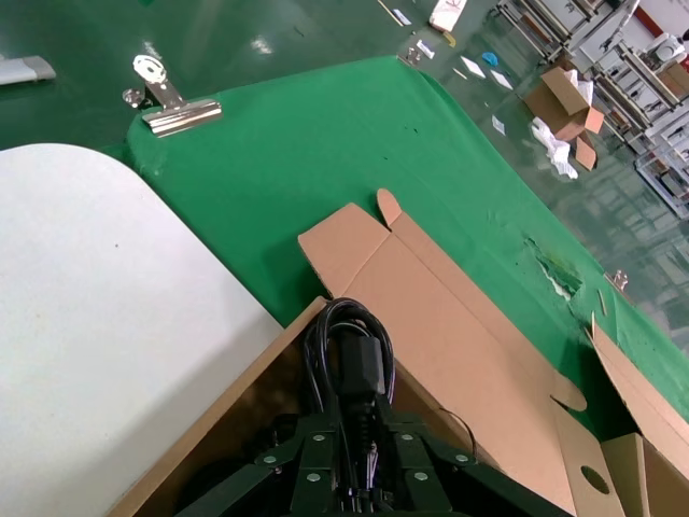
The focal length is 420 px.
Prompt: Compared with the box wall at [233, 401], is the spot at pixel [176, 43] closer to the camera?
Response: no

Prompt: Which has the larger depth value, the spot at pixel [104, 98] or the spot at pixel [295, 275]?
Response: The spot at pixel [104, 98].

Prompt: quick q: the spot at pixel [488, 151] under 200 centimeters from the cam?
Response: yes

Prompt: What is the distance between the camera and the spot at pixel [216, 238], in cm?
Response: 30.6 centimeters from the camera.

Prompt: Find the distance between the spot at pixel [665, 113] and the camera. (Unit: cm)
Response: Its depth is about 587.2 centimeters.

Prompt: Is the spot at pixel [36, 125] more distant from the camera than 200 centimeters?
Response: no

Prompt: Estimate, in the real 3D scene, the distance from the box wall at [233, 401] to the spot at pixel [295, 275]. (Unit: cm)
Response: Somewhere around 15.1 centimeters.

